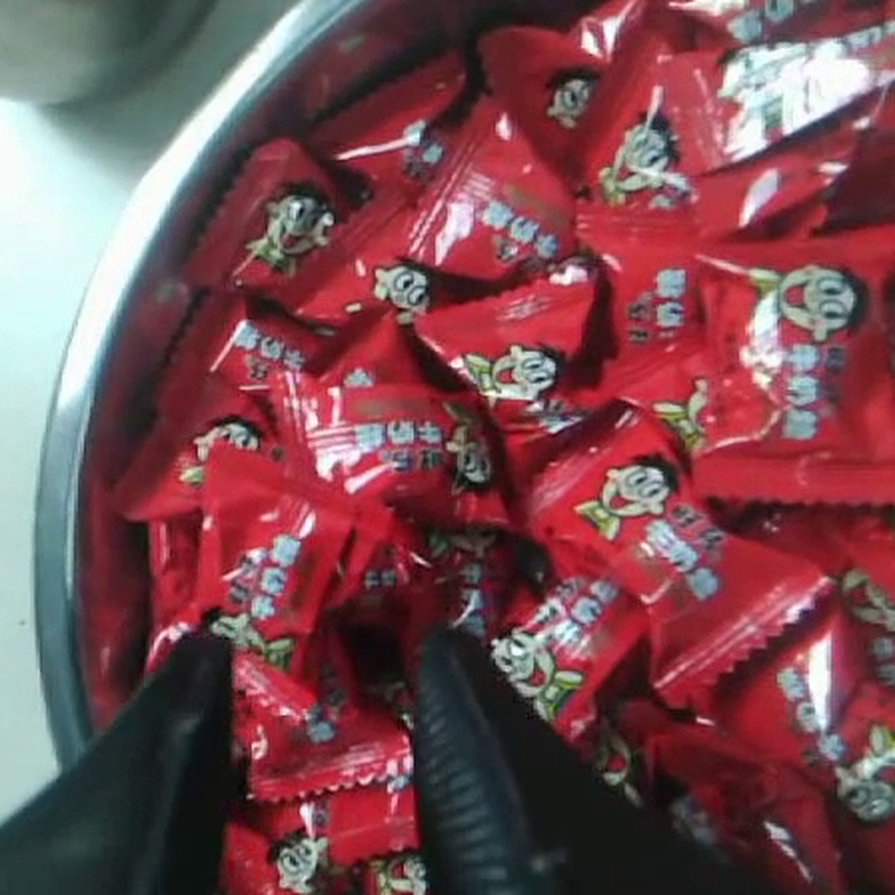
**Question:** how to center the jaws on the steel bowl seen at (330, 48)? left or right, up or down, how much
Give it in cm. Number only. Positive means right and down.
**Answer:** [0.1, -7.5]

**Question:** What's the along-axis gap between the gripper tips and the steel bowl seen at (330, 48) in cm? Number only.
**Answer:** 7.3

